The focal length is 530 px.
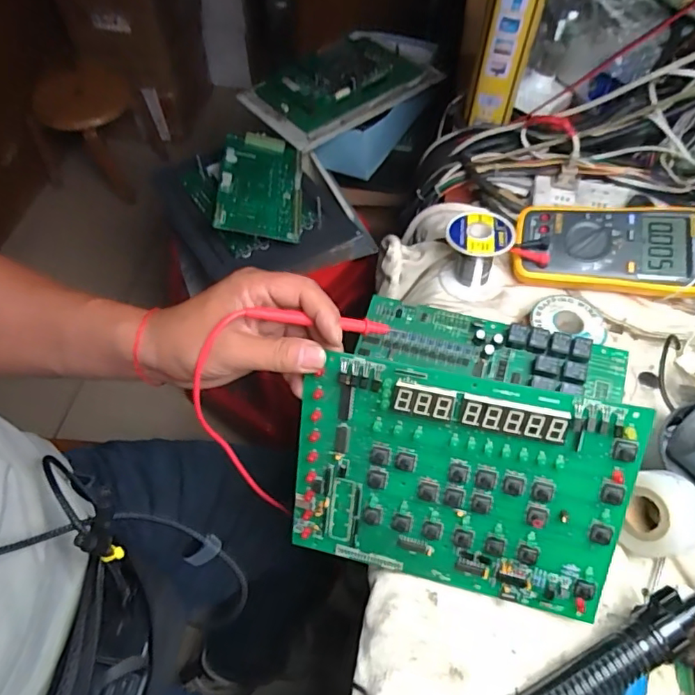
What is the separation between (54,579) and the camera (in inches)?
14.26

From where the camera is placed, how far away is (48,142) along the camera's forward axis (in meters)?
1.438

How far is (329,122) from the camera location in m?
0.863

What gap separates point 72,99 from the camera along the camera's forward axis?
4.619ft

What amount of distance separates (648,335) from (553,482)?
24.9 centimetres

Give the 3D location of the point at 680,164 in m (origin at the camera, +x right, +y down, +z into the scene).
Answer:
(0.379, -0.208, 0.604)

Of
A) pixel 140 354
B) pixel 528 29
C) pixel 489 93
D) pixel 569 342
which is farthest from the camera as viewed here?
pixel 489 93

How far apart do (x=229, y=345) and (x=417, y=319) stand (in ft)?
0.671

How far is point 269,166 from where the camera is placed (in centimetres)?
79.2

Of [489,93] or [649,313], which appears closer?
[649,313]

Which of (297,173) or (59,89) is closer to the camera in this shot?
(297,173)

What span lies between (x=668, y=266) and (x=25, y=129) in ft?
5.139

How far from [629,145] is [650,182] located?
51 mm

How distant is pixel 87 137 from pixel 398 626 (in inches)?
56.25

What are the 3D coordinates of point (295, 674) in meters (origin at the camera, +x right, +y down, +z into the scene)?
(-0.088, 0.556, 0.903)

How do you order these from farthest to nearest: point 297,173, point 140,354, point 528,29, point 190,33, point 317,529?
point 190,33, point 297,173, point 528,29, point 317,529, point 140,354

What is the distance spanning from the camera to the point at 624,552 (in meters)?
0.397

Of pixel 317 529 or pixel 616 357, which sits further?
pixel 616 357

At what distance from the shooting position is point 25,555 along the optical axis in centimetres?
34.2

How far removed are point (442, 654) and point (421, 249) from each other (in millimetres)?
379

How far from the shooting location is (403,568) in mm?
390

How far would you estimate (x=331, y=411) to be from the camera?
37.0cm

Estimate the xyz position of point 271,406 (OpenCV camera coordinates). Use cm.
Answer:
(-15.2, 11.8, 106.9)
